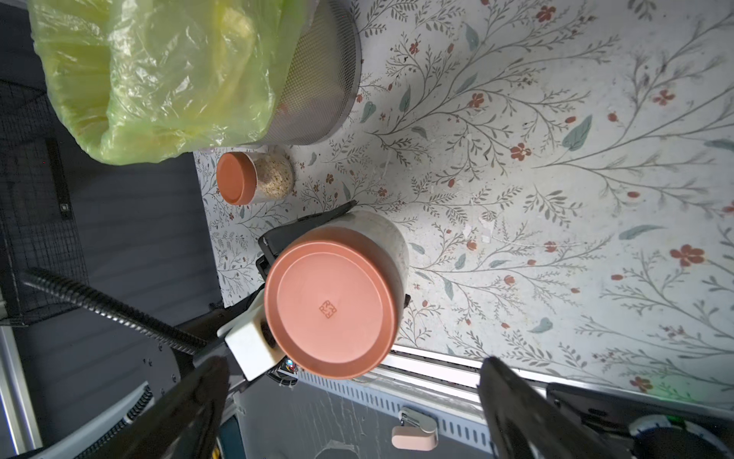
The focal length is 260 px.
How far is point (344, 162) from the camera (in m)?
0.43
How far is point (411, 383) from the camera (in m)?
0.42
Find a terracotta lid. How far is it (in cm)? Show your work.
Location: (332, 285)
Endpoints: (319, 374), (345, 228)
Size in pixels = √((345 − 319)² + (374 − 228)²) = 148 px
Real size ≈ 8.3 cm
Depth = focal length × real size / size in pixels = 260 × 8.3 / 148 = 14.6 cm
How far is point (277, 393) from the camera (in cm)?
65.5
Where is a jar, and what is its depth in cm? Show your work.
Location: (253, 174)
Endpoints: (217, 180), (292, 173)
Size in pixels = √((292 − 217)² + (180 − 173)²) = 75 px
Real size ≈ 12.7 cm
Depth = focal length × real size / size in pixels = 260 × 12.7 / 75 = 44.0 cm
